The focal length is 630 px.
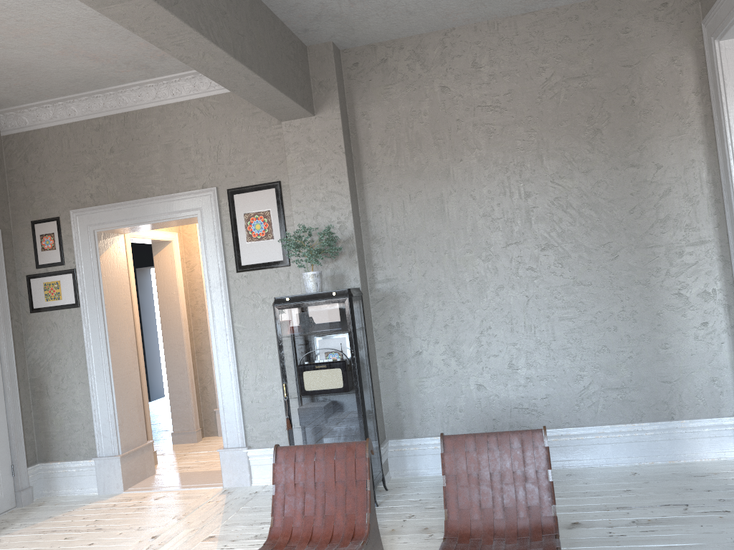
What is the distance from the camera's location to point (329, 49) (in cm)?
470

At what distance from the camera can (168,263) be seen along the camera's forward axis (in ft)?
22.7

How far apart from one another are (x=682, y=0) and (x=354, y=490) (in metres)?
3.89

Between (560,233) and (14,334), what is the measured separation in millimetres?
4575

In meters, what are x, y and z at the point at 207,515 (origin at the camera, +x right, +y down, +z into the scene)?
(-1.31, 1.69, 4.45)

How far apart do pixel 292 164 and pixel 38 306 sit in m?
2.63

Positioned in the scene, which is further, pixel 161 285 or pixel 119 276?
pixel 161 285

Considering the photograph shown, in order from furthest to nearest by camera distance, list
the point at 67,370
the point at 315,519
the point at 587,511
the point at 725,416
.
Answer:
1. the point at 67,370
2. the point at 725,416
3. the point at 587,511
4. the point at 315,519

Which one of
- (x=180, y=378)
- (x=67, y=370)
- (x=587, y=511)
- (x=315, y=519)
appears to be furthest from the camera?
(x=180, y=378)

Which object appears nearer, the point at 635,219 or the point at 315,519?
the point at 315,519

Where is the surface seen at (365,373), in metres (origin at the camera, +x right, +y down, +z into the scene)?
(-0.20, 0.68, 4.40)

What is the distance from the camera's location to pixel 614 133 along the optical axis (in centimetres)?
449

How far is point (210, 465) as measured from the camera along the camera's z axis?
5821mm

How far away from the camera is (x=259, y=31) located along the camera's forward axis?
3.83m

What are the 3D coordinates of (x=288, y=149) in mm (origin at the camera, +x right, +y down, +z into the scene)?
(-797, -946, 4776)

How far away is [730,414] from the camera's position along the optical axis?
14.3ft

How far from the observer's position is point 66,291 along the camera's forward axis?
5.40 m

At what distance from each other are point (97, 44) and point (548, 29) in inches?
123

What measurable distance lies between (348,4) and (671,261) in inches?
110

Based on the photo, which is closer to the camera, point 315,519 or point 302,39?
point 315,519

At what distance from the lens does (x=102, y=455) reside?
17.5 ft

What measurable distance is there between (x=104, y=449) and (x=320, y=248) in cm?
260

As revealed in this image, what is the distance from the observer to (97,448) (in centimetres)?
533
